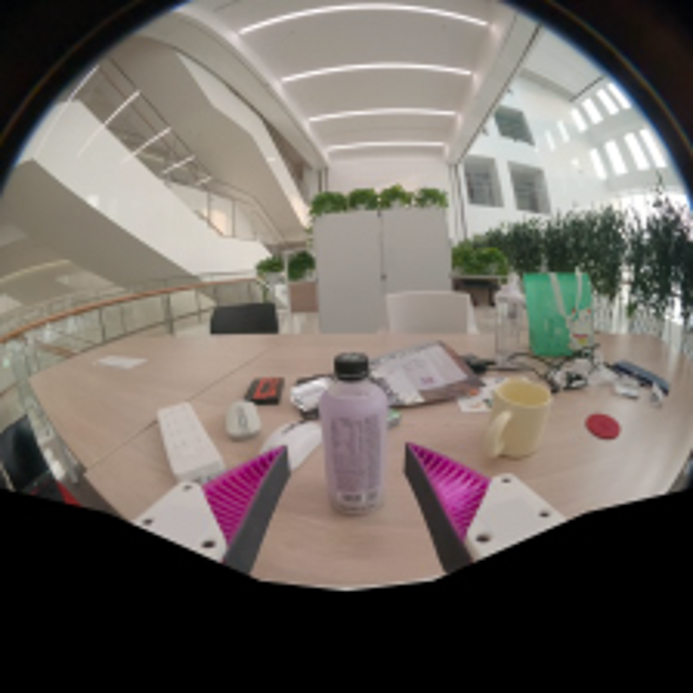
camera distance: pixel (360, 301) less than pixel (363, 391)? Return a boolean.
False

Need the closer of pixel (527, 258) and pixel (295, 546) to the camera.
pixel (295, 546)

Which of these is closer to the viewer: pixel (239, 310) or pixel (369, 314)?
pixel (239, 310)

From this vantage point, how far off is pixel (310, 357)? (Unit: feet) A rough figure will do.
3

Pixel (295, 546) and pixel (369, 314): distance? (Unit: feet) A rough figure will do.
9

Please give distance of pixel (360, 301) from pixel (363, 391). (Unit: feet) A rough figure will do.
9

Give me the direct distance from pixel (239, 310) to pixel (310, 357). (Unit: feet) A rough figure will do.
3

